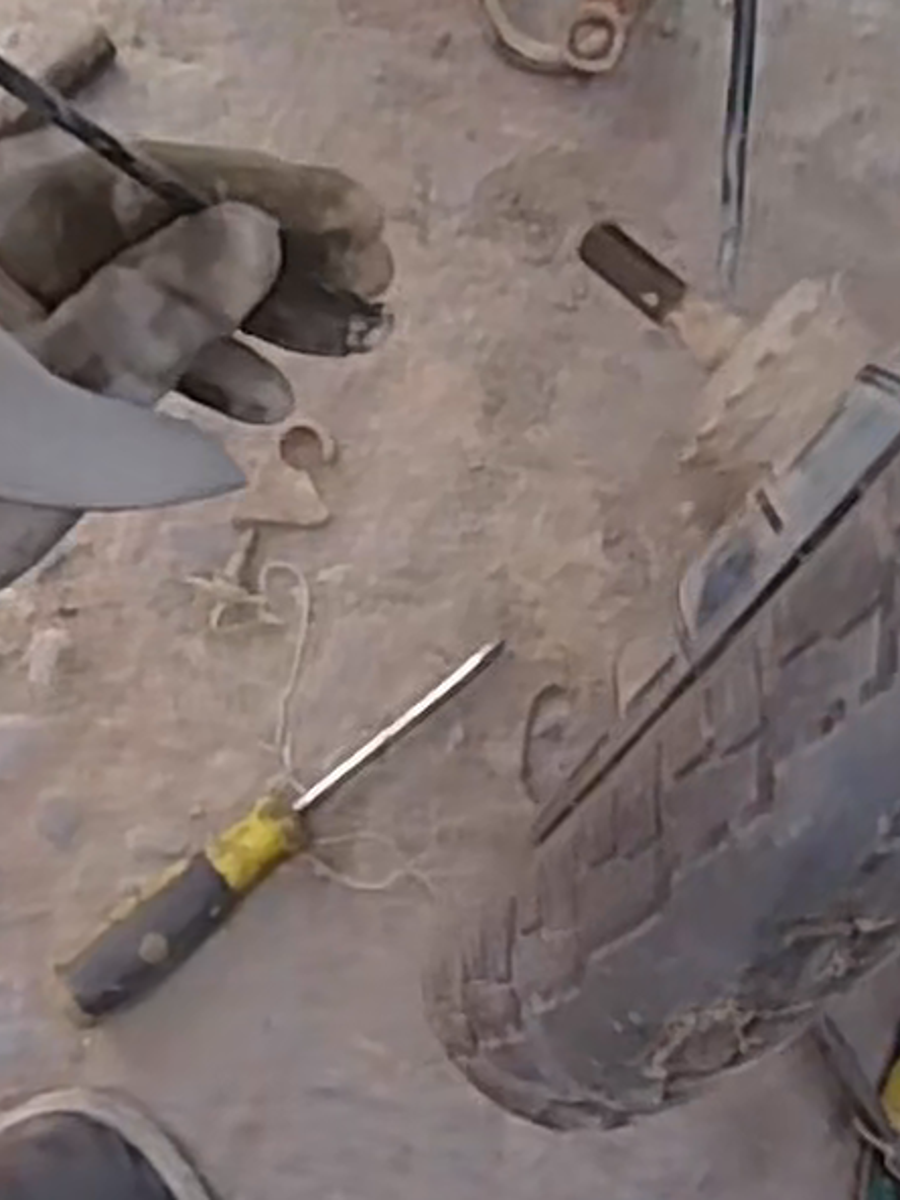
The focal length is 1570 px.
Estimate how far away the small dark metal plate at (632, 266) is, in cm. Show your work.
Edge pixels: (586, 231), (678, 308)
Physical size parallel to the image plane ≈ 3.2 cm
Apparent size = √((678 - 586)² + (308 - 231)²) = 120 px
Depth = focal length · physical size / apparent size = 1570 · 3.2 / 120 = 41.9 cm
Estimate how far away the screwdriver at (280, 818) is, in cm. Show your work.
Edge pixels: (70, 1002), (504, 642)
Physical size parallel to the image plane ≈ 19.7 cm
Apparent size = √((504 - 70)² + (1002 - 642)²) = 564 px
Depth = focal length · physical size / apparent size = 1570 · 19.7 / 564 = 54.8 cm
